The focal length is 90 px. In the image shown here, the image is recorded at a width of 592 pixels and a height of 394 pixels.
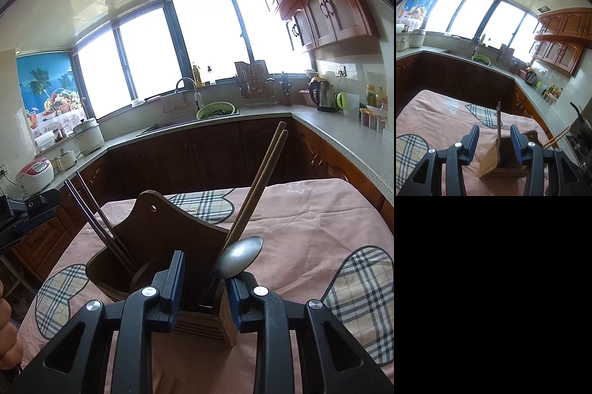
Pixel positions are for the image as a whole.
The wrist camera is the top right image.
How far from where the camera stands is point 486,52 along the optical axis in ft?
5.886

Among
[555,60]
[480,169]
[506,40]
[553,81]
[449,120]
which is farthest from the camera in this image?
[506,40]

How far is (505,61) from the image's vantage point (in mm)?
1863

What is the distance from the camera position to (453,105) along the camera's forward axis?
0.426 m

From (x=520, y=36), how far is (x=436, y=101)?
2180 mm

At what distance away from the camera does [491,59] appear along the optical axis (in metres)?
1.868

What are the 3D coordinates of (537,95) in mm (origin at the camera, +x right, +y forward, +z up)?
(608, 1235, 43)

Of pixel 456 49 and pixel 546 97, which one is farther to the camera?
pixel 456 49

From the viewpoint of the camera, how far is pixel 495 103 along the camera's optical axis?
162.7 centimetres

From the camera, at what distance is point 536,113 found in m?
0.829

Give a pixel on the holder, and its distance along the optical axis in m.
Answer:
(493,161), 0.171 m

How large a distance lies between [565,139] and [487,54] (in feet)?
6.206

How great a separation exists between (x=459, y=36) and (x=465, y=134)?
2.057 meters

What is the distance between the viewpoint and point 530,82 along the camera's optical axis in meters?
1.647

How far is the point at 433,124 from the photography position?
0.292 metres

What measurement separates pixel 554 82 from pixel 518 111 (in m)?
0.930

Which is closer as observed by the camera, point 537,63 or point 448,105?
point 448,105

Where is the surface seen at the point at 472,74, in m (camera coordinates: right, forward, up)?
(-0.315, 1.326, 0.342)

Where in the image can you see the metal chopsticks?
[499,122]
